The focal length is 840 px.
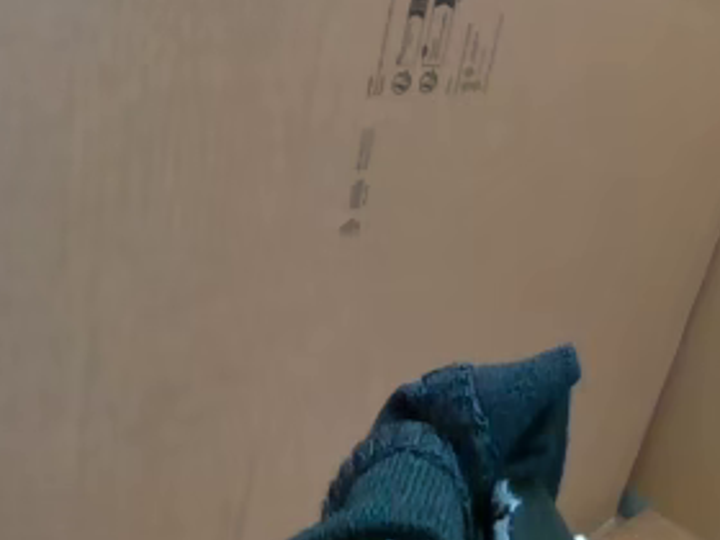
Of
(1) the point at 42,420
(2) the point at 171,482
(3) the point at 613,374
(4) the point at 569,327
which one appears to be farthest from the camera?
(3) the point at 613,374

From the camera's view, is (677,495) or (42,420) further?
(677,495)

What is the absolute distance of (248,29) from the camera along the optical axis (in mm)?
456

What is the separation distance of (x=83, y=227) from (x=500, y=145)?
0.322 meters

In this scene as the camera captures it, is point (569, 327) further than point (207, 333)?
Yes

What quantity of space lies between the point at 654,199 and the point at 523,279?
0.207 metres

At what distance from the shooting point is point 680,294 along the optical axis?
999 millimetres

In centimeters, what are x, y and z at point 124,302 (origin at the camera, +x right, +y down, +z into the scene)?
(-12.8, 1.7, 49.0)

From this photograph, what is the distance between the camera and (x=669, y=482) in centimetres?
115.7

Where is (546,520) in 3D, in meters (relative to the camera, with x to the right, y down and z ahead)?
(0.017, 0.023, 0.076)

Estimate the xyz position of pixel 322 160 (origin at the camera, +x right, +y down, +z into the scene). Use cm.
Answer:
(-2.2, -7.0, 53.4)

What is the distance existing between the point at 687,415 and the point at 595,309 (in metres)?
0.354

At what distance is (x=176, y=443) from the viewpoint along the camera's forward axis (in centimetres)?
56.5

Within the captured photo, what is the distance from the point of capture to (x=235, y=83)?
1.533 ft

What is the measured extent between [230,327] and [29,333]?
123mm

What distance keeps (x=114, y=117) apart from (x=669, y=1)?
0.511 metres

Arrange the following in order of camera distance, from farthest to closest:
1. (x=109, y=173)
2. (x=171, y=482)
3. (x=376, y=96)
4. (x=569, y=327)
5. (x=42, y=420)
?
(x=569, y=327) > (x=171, y=482) > (x=376, y=96) > (x=42, y=420) > (x=109, y=173)

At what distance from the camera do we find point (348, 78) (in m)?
0.516

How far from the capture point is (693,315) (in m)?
1.081

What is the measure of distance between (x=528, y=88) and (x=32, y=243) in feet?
1.223

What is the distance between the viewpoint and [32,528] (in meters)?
0.524

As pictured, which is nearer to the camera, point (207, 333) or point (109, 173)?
point (109, 173)

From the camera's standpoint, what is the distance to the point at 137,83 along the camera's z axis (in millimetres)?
433
